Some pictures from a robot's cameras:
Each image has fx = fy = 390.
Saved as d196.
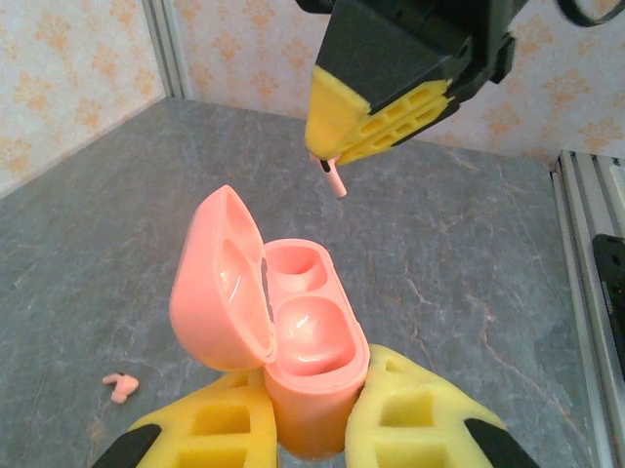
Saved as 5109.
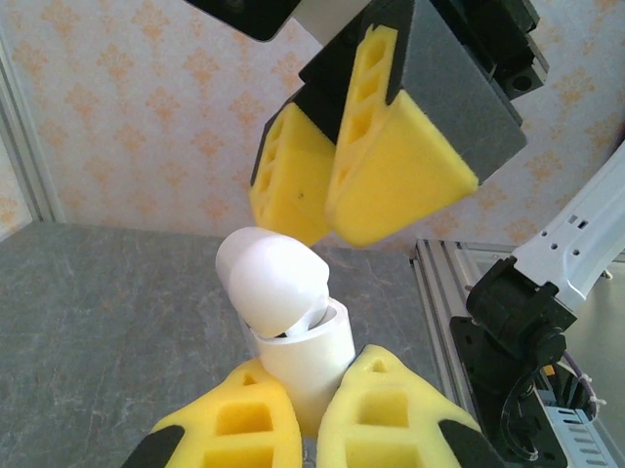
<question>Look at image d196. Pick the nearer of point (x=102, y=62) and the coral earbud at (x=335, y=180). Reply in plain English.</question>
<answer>Of point (x=102, y=62) and the coral earbud at (x=335, y=180), the shallower in depth is the coral earbud at (x=335, y=180).</answer>
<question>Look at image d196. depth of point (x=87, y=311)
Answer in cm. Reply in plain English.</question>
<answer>Point (x=87, y=311) has a depth from the camera of 38.0 cm.</answer>
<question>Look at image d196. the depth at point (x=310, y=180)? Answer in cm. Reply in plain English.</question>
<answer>The estimated depth of point (x=310, y=180) from the camera is 54.9 cm.</answer>
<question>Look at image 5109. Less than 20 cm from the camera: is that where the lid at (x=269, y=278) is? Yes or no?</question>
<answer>Yes.</answer>
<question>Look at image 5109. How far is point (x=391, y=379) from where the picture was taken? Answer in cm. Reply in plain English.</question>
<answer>The camera is separated from point (x=391, y=379) by 7.3 cm.</answer>
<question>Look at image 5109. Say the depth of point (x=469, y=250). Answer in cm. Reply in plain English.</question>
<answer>Point (x=469, y=250) sits 68.8 cm from the camera.</answer>
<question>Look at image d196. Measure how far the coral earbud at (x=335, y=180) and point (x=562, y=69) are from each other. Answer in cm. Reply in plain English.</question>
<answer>The real-world distance between the coral earbud at (x=335, y=180) and point (x=562, y=69) is approximately 54.3 cm.</answer>
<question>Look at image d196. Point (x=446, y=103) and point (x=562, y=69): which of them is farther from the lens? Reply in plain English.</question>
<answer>Of point (x=446, y=103) and point (x=562, y=69), the one farther from the camera is point (x=562, y=69).</answer>
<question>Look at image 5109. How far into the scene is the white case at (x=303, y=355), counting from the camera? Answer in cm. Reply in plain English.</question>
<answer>The distance from the camera to the white case at (x=303, y=355) comes out to 7.6 cm.</answer>
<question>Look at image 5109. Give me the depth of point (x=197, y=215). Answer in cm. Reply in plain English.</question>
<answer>Relative to the camera, point (x=197, y=215) sits at a depth of 73.8 cm.</answer>
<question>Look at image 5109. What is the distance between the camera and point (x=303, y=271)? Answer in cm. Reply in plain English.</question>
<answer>Seen from the camera, point (x=303, y=271) lies at a depth of 7.8 cm.</answer>
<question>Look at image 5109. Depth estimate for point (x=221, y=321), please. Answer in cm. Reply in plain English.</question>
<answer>The scene depth at point (x=221, y=321) is 51.3 cm.</answer>
